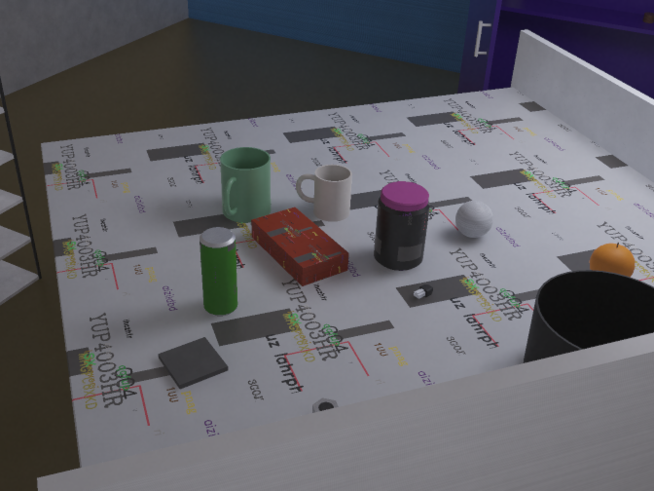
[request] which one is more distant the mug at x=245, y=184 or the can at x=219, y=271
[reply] the mug
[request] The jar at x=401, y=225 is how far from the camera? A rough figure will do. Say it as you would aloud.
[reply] one hundred twenty-five centimetres
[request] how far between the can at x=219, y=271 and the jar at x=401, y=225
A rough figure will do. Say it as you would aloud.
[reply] thirty-one centimetres
